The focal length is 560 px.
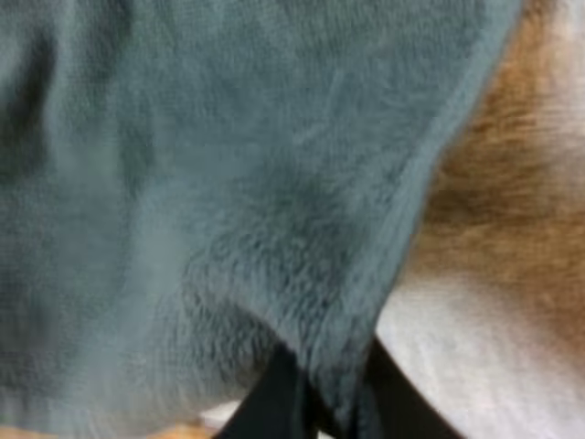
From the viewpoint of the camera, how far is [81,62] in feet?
0.59

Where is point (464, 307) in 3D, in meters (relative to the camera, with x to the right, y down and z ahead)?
(0.050, 0.024, 0.170)

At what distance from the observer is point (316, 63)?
0.14m

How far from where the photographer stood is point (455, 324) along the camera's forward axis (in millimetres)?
171

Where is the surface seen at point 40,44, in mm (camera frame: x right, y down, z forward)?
(-85, -61, 186)

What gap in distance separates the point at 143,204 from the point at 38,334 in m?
0.06

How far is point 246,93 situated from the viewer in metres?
0.15

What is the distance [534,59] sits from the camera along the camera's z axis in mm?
144

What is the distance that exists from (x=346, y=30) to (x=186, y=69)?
0.171ft

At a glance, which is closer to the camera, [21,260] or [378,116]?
[378,116]

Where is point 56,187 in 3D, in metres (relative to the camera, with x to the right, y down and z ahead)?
(-0.082, -0.014, 0.189)

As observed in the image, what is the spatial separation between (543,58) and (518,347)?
3.17 inches

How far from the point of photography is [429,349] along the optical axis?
17.8 cm

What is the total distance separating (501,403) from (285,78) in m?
0.11

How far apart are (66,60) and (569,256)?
164mm

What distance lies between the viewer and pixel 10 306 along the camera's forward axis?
186mm

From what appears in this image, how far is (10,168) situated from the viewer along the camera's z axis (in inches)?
7.61

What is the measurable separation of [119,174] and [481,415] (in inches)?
5.34

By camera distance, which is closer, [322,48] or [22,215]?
[322,48]

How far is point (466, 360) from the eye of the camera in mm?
172

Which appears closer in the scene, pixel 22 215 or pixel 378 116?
pixel 378 116
